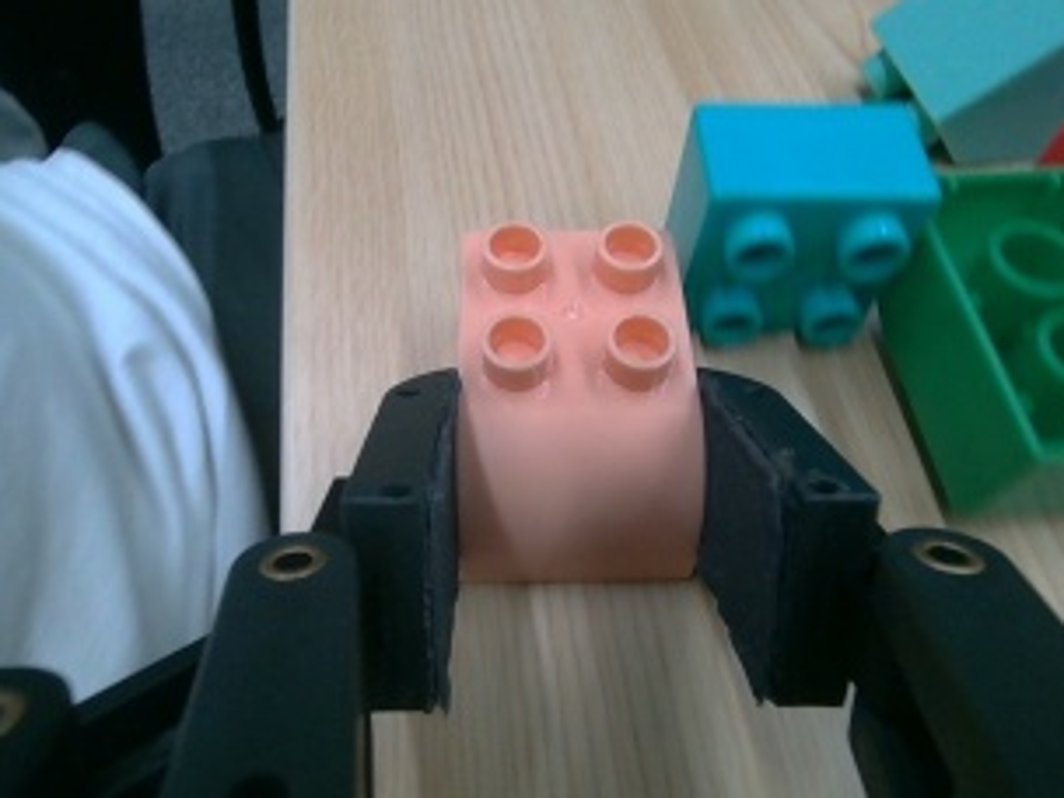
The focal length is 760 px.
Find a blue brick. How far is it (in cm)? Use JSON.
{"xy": [803, 204], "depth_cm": 10.1}
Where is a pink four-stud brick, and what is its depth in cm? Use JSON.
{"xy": [579, 393], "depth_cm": 8.4}
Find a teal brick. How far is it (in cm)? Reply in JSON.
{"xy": [1009, 43], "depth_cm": 13.2}
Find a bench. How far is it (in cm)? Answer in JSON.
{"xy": [474, 103], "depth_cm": 15.9}
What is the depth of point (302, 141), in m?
0.152
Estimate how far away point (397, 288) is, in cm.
13.2
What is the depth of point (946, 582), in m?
0.061
